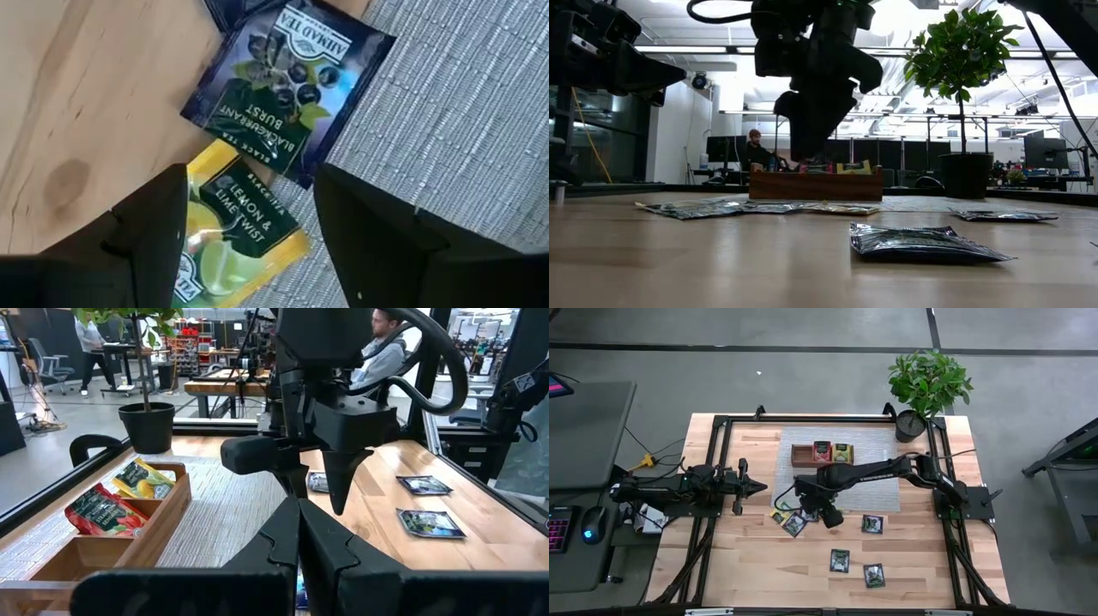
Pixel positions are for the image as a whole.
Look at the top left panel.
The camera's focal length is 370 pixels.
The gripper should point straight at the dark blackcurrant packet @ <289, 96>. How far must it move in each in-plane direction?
2.0 cm to the right and 0.6 cm up.
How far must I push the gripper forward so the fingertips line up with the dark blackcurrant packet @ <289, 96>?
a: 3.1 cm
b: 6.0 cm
b
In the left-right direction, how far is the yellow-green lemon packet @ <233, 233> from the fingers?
0.5 cm to the left.
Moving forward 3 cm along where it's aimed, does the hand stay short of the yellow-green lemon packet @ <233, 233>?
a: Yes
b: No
a
